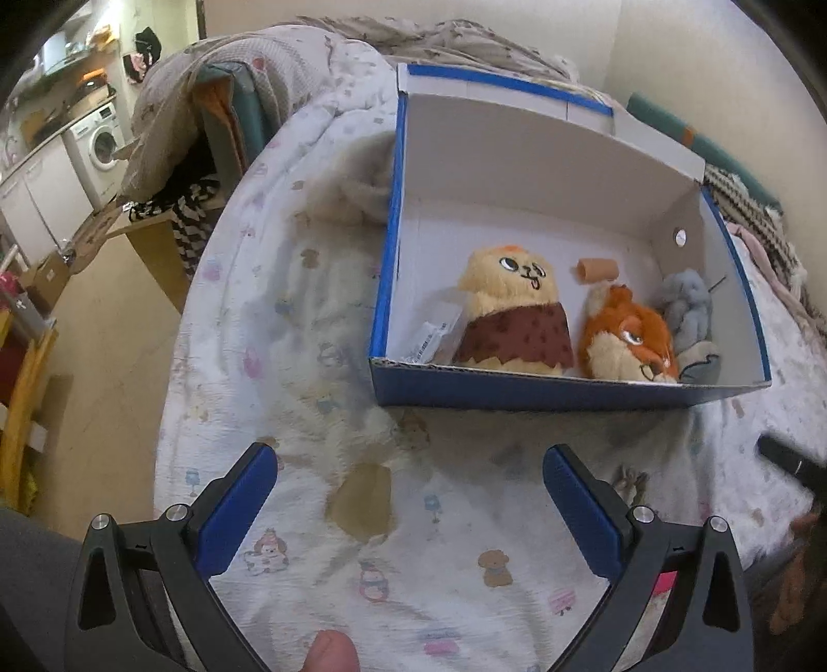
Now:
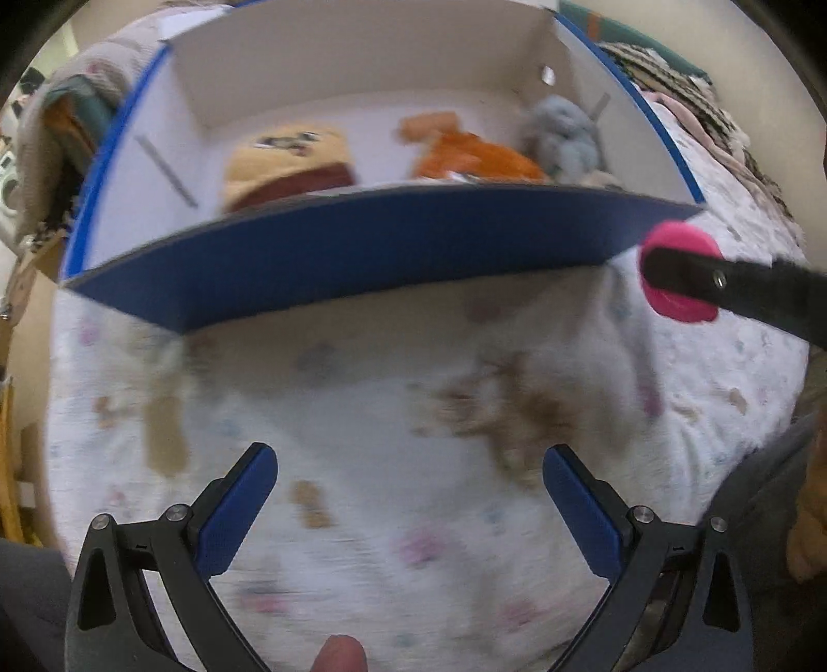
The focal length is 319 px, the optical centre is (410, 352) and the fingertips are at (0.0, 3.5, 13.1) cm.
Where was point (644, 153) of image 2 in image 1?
[740, 334]
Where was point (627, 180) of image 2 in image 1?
[722, 349]
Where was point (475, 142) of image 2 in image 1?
[637, 304]
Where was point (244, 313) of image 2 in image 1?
[458, 407]
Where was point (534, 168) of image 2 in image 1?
[669, 333]
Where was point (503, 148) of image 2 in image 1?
[654, 314]
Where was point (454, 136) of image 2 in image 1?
[620, 292]
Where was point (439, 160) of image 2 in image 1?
[618, 318]
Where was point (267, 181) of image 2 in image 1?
[514, 307]
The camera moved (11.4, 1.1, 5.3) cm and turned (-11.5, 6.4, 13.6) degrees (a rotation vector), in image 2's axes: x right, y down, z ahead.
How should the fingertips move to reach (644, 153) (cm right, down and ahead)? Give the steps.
In image 1: (740, 334)
Lens distortion: too large to triangulate
Depth ≈ 14.1 cm
Right of the camera ≈ 16.1 cm
Down from the camera ≈ -13.7 cm
From the fingertips = (right, down, depth) - fingertips = (16.1, -13.7, 14.1) - (0.0, 3.5, 13.1) = (16.1, -17.2, 1.0) cm
Between the fingers? no
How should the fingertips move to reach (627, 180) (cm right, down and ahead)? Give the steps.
In image 1: (722, 349)
Lens distortion: too large to triangulate
Depth ≈ 17.0 cm
Right of the camera ≈ 16.1 cm
Down from the camera ≈ -12.8 cm
From the fingertips = (right, down, depth) - fingertips = (16.1, -12.8, 17.0) - (0.0, 3.5, 13.1) = (16.1, -16.3, 3.9) cm
Between the fingers? no
